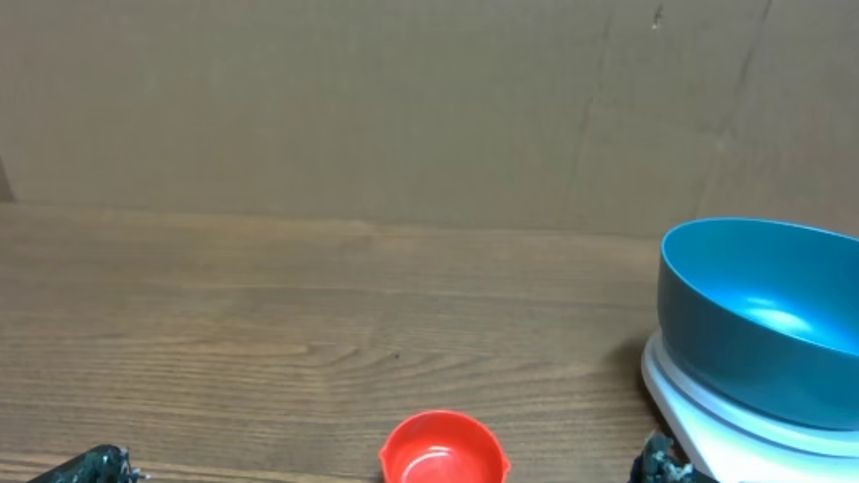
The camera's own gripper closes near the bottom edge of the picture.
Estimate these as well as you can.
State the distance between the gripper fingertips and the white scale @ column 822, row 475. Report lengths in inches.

12.0

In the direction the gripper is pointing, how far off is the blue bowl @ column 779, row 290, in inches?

10.5

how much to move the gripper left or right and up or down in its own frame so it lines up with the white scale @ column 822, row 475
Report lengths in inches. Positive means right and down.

[9.2, 5.5]

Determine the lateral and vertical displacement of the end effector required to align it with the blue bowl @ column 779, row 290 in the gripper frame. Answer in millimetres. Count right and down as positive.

[283, 93]

